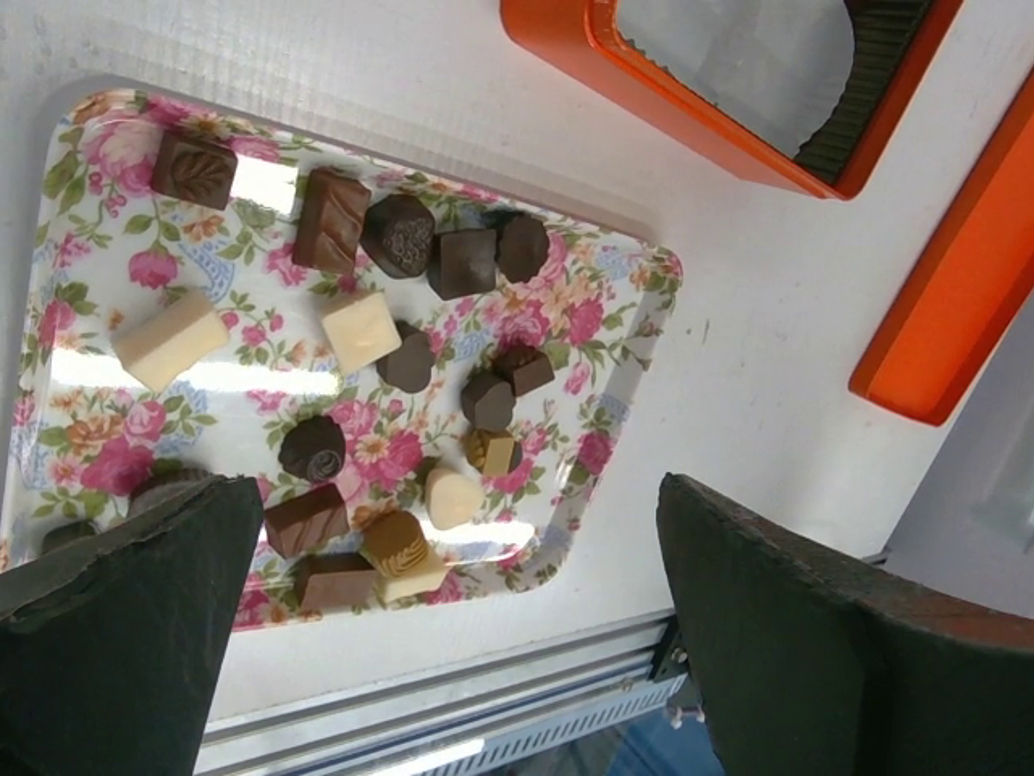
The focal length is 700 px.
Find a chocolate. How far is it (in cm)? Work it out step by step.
Location: (336, 198)
Opposite edges: (321, 268), (341, 177)
Size in pixels = sqrt((341 - 321)^2 + (268 - 177)^2) = 93 px
True size ≈ 3.4 cm
Depth = focal length * true size / size in pixels = 700 * 3.4 / 93 = 25.6 cm
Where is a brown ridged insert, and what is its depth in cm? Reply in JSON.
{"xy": [832, 141], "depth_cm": 35.5}
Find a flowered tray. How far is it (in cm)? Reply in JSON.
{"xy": [133, 246], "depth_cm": 23.6}
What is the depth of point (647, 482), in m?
0.471
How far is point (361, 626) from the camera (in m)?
0.383
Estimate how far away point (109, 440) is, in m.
0.261
